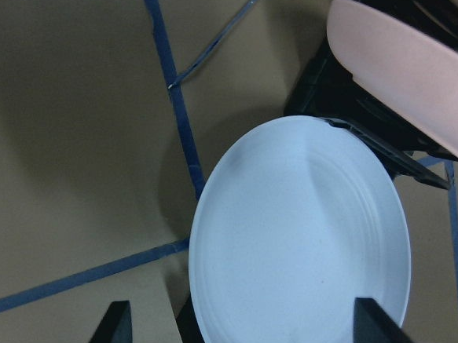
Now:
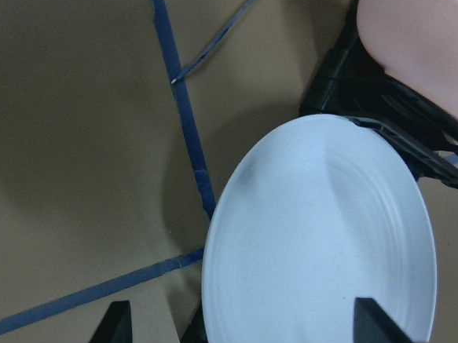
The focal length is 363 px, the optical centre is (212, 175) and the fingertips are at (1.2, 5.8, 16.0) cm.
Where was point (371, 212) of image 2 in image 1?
[350, 205]
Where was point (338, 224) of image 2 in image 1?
[318, 215]
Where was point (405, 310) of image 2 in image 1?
[381, 297]
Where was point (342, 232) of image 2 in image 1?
[322, 223]
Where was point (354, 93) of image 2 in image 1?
[332, 97]
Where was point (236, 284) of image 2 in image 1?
[223, 265]
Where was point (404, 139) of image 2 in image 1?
[371, 138]
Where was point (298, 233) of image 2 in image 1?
[281, 222]
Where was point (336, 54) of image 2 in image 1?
[316, 63]
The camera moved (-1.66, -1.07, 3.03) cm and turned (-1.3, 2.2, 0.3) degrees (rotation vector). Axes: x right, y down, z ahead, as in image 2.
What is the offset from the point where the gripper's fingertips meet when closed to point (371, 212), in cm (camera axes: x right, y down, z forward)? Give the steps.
Match in image 1: (350, 205)
Lens distortion: small
Without the rotation = (350, 205) rotated by (1.3, -2.2, -0.3) degrees = (334, 196)
Shift in x = 334 - 371 = -37 px
Pixels from centre = 334 - 212 = 122 px
Depth = (focal length × move right - pixels from centre × move ahead) / shift = (363 × (-1.66) - 122 × 3.03) / (-37) = (-602.58 - 369.66) / (-37) = -972.24 / (-37) = 26.3 cm
Right of the camera = (x - centre x) × depth / focal length = (371 - 212) × 26.3 / 363 = 11.5 cm
Down from the camera = (y - centre y) × depth / focal length = (212 - 175) × 26.3 / 363 = 2.7 cm
Offset = (right, down, depth) - fingertips = (11.5, 2.7, 26.3) - (1.2, 5.8, 16.0) = (10.3, -3.1, 10.3) cm
Between the fingers? no
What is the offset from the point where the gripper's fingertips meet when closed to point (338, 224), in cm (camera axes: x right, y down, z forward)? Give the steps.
Match in image 1: (318, 215)
Lens distortion: small
Without the rotation = (318, 215) rotated by (1.3, -2.2, -0.3) degrees = (303, 206)
Shift in x = 303 - 338 = -35 px
Pixels from centre = 303 - 212 = 91 px
Depth = (focal length × move right - pixels from centre × move ahead) / shift = (363 × (-1.66) - 91 × 3.03) / (-35) = (-602.58 - 275.73) / (-35) = -878.31 / (-35) = 25.1 cm
Right of the camera = (x - centre x) × depth / focal length = (338 - 212) × 25.1 / 363 = 8.7 cm
Down from the camera = (y - centre y) × depth / focal length = (224 - 175) × 25.1 / 363 = 3.4 cm
Offset = (right, down, depth) - fingertips = (8.7, 3.4, 25.1) - (1.2, 5.8, 16.0) = (7.5, -2.4, 9.1) cm
Between the fingers? no
